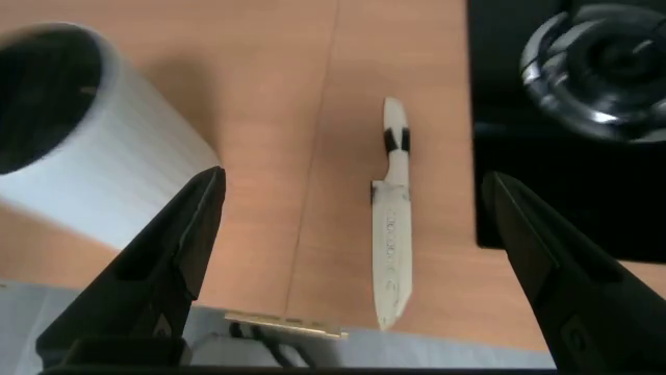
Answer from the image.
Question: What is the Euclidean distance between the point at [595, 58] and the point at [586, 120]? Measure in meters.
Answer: 0.088

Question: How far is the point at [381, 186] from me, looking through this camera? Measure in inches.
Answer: 15.6

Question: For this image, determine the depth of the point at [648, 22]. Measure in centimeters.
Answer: 46.2

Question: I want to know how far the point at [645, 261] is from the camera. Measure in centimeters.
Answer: 34.6

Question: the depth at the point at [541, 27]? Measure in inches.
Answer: 18.9

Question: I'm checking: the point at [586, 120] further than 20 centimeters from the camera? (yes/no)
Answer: Yes

